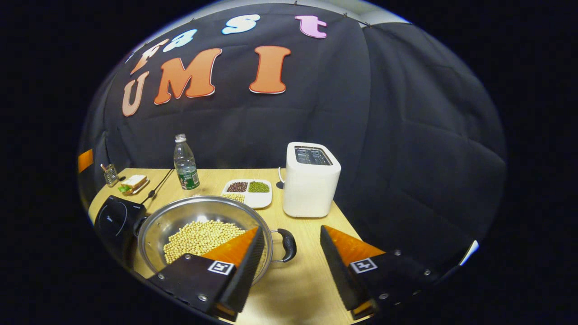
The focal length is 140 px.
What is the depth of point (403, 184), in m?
0.499
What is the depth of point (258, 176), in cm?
57.0
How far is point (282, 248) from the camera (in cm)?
25.6
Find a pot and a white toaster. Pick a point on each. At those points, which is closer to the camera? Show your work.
Pot: at (201, 208), depth ≈ 27.1 cm
White toaster: at (312, 165), depth ≈ 30.1 cm
Depths: 27.1 < 30.1
Answer: pot
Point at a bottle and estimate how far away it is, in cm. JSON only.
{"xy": [185, 166], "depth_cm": 31.1}
